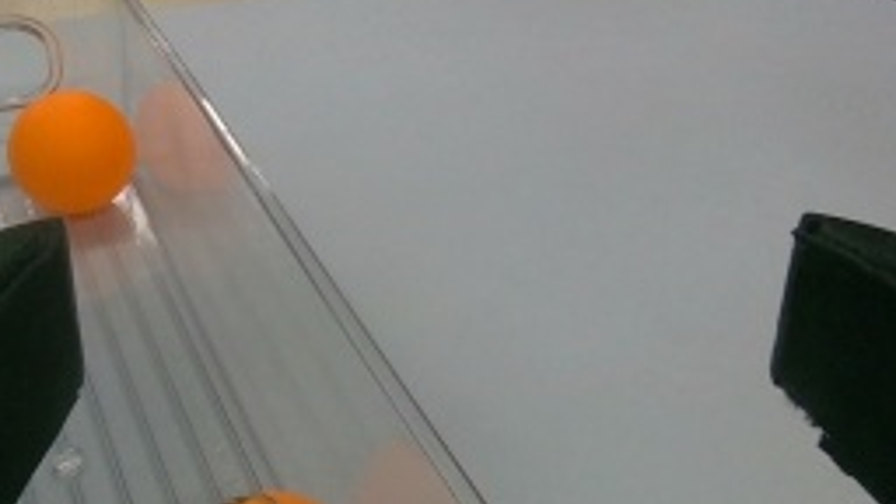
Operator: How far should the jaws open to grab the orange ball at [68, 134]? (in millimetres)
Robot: 38 millimetres
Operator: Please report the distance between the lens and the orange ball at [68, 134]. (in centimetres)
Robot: 23.4 centimetres
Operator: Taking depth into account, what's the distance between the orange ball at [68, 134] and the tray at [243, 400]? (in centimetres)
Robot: 9.8 centimetres
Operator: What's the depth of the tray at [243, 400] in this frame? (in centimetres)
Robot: 21.4 centimetres
